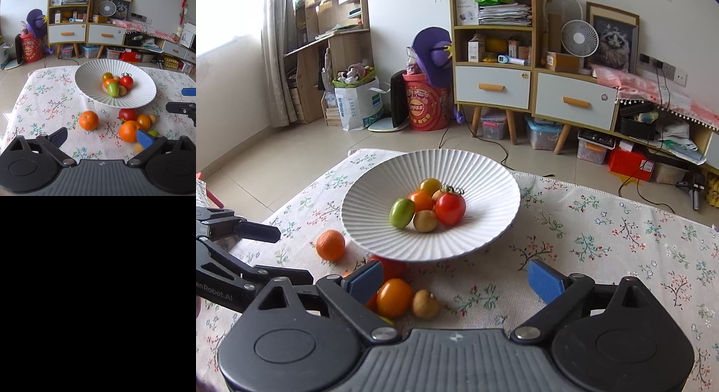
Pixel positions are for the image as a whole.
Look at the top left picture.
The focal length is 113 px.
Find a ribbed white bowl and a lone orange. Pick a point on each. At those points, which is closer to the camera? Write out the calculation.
Ribbed white bowl: pixel (90, 70), depth ≈ 29.8 cm
Lone orange: pixel (88, 120), depth ≈ 19.1 cm
Compare the depths: 19.1 < 29.8
Answer: lone orange
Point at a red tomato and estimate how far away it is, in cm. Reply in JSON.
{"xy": [126, 82], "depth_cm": 27.0}
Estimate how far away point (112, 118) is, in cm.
23.5
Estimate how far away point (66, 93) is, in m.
0.268
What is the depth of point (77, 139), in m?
0.191
